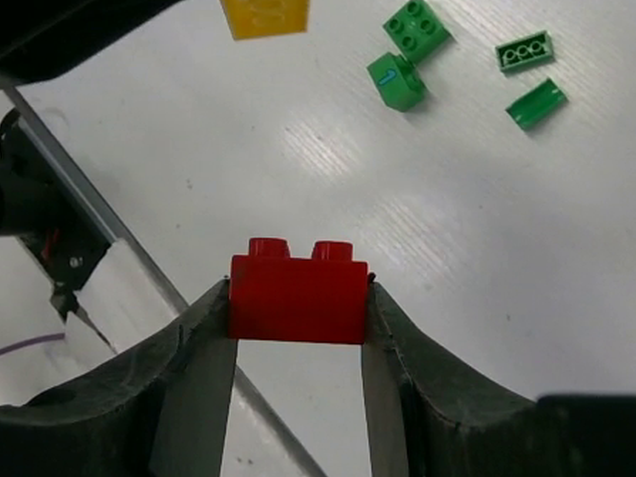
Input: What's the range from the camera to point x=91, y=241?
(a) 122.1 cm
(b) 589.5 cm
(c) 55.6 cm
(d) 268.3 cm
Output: c
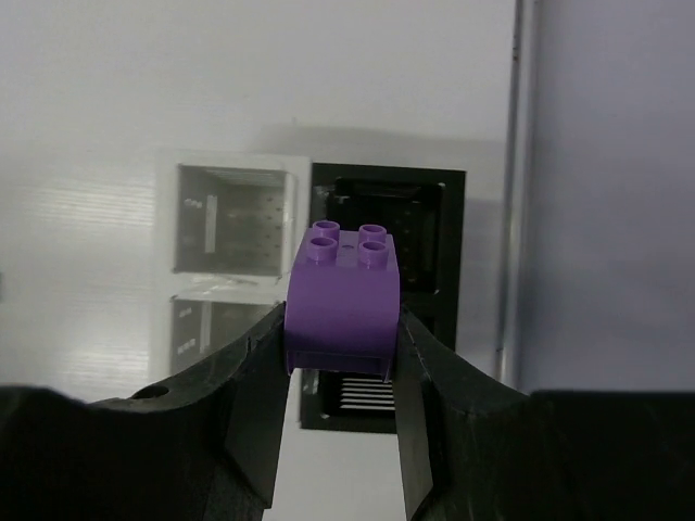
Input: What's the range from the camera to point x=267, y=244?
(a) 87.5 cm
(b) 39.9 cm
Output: b
